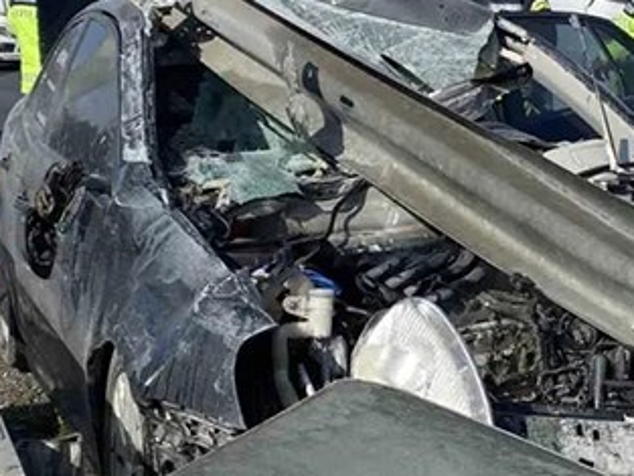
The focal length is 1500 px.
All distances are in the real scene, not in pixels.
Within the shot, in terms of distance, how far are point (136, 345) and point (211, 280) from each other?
260mm

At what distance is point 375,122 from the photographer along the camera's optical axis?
12.3ft

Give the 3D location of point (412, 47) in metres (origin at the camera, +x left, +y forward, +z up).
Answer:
(-0.31, 4.90, 0.62)

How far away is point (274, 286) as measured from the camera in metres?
3.59

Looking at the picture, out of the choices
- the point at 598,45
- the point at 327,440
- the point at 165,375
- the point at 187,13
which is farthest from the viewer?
the point at 598,45

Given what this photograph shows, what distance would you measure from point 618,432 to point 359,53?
1.51 metres

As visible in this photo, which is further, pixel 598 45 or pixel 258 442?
pixel 598 45

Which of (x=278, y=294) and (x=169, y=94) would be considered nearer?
(x=278, y=294)

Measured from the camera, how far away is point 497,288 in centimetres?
399

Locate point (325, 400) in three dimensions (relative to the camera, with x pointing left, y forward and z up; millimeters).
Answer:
(-14, 2492, -269)

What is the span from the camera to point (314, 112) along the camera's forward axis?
3848 millimetres

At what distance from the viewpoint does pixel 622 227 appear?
323 centimetres

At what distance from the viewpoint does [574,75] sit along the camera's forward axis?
5.10m

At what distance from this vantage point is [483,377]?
351 cm

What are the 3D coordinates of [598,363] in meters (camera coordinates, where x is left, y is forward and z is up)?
(-0.67, 3.53, -0.30)

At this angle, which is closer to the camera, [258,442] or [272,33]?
[258,442]

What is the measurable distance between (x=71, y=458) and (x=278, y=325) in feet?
1.76

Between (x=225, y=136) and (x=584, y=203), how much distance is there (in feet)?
5.79

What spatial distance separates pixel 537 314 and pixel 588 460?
62cm

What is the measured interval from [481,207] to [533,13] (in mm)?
2604

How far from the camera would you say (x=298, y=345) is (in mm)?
3535

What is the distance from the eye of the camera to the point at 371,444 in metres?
2.56

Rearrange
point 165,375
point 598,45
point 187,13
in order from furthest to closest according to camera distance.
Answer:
point 598,45 → point 187,13 → point 165,375
